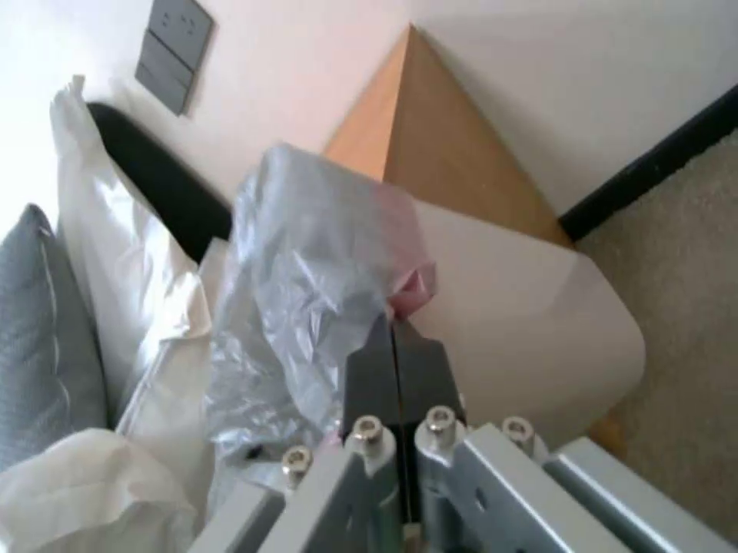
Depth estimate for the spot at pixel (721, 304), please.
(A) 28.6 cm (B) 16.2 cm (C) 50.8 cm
C
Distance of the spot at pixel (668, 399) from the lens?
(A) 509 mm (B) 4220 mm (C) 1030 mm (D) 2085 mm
A
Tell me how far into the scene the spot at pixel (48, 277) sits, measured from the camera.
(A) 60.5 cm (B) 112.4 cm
A
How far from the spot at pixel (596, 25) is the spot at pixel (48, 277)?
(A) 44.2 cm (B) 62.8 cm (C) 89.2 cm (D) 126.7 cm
C
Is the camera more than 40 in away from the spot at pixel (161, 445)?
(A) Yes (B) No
B
